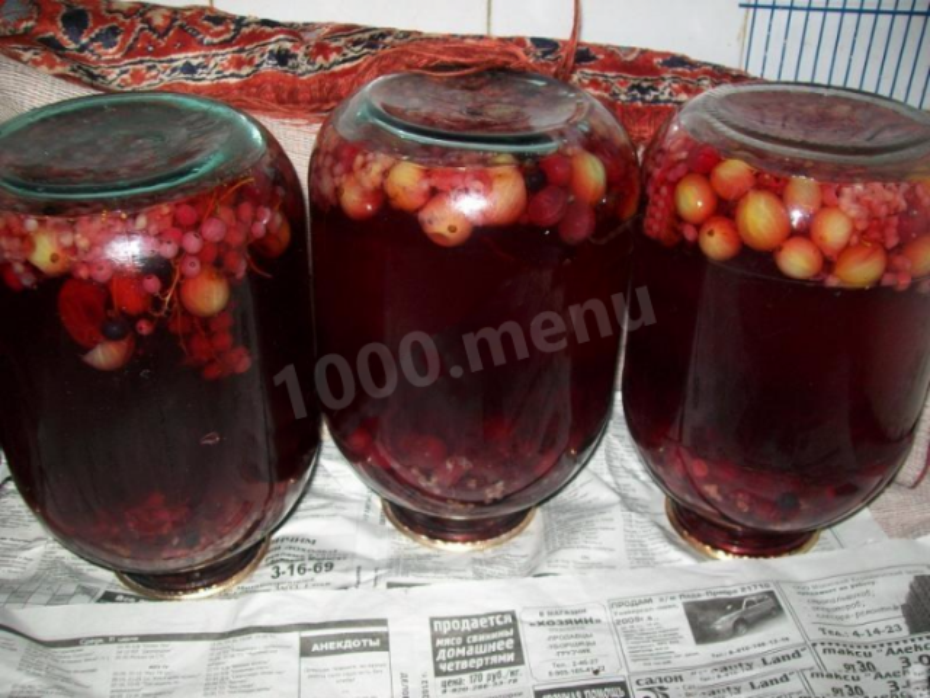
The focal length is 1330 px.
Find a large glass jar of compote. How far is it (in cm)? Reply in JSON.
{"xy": [471, 291], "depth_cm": 60.0}
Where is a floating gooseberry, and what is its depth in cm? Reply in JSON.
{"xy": [762, 220], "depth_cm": 59.0}
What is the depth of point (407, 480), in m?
0.661
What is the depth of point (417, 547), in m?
0.723
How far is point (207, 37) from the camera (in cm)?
77.2
